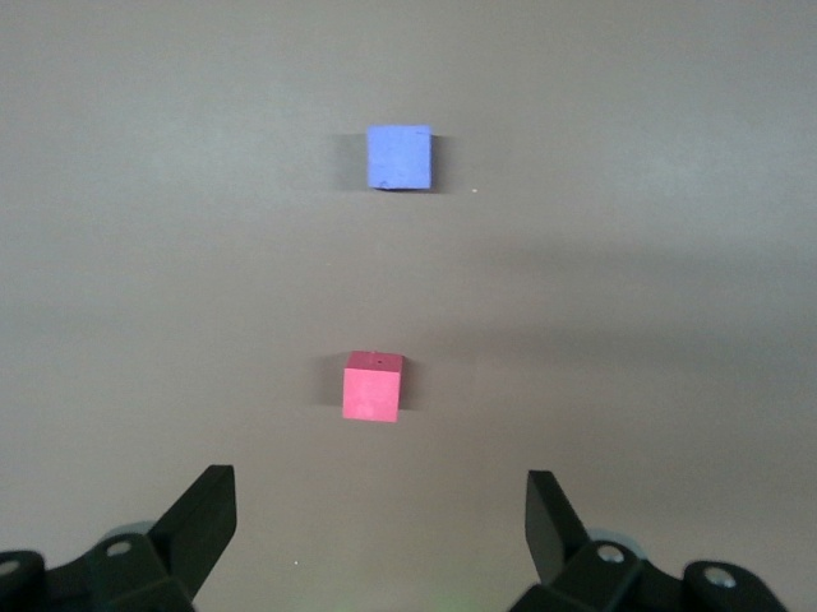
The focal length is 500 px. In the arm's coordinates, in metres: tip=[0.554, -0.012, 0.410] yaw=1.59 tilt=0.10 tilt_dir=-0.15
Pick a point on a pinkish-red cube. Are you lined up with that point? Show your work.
Pinkish-red cube: pixel (372, 389)
Going straight down, the gripper lands at: (409, 299)
Error right in the picture ≈ -0.041 m
Error up in the picture ≈ -0.090 m
Picture right, in the arm's axes = (cos(yaw), sin(yaw)) = (cos(1.59), sin(1.59)) = (-0.019, 1.000)
Picture up, in the arm's axes = (-sin(yaw), cos(yaw)) = (-1.000, -0.019)
Move = error right * picture right + error up * picture up = -0.041 * (-0.019, 1.000) + (-0.090) * (-1.000, -0.019) = (0.091, -0.039) m
New position = tip + move = (0.554, -0.012) + (0.091, -0.039) = (0.645, -0.051) m
Length of the move = sqrt(0.091^2 + (-0.039)^2) = 0.099 m
Lined up (within 0.02 m)? 0.099 >= 0.02, so no
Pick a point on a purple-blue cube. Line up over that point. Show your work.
Purple-blue cube: pixel (398, 157)
Going straight down, the gripper lands at: (409, 299)
Error right in the picture ≈ -0.006 m
Error up in the picture ≈ 0.151 m
Picture right, in the arm's axes = (cos(yaw), sin(yaw)) = (cos(1.59), sin(1.59)) = (-0.019, 1.000)
Picture up, in the arm's axes = (-sin(yaw), cos(yaw)) = (-1.000, -0.019)
Move = error right * picture right + error up * picture up = -0.006 * (-0.019, 1.000) + 0.151 * (-1.000, -0.019) = (-0.151, -0.009) m
New position = tip + move = (0.554, -0.012) + (-0.151, -0.009) = (0.403, -0.021) m
Length of the move = sqrt((-0.151)^2 + (-0.009)^2) = 0.151 m
Lined up to begin with (within 0.02 m)? 0.151 >= 0.02, so no
